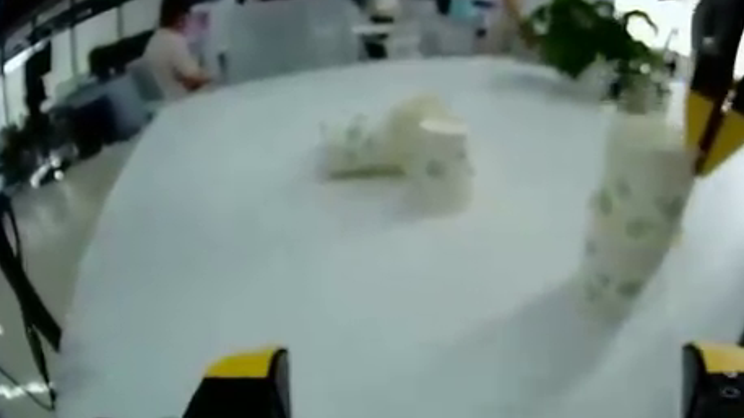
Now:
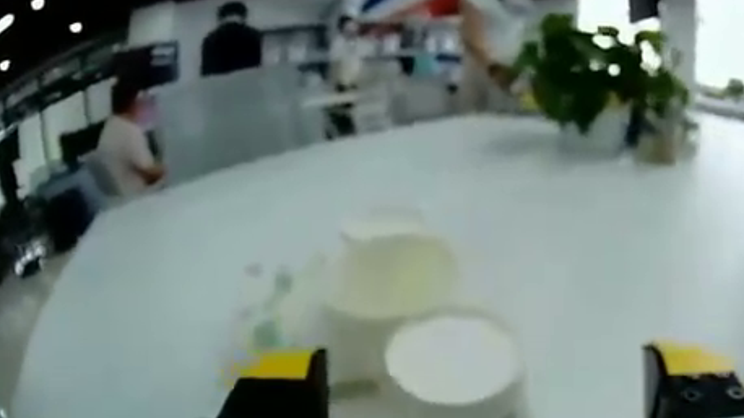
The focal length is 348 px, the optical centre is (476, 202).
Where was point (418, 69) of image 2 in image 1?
[453, 10]
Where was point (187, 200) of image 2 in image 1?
[254, 93]
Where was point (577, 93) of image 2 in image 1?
[571, 49]
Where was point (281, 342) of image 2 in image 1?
[362, 135]
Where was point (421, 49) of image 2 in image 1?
out of view
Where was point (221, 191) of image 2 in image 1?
[284, 88]
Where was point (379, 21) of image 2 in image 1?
out of view
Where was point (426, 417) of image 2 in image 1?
[431, 143]
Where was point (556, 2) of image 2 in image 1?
out of view
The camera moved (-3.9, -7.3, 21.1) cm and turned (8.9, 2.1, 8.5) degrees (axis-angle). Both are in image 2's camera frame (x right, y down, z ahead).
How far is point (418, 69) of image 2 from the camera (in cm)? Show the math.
In image 1: (453, 10)
Lens distortion: too large to triangulate
Depth by eye ≈ 419.8 cm
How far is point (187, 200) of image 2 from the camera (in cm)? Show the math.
In image 1: (254, 93)
Lens distortion: too large to triangulate
Depth by eye ≈ 52.1 cm
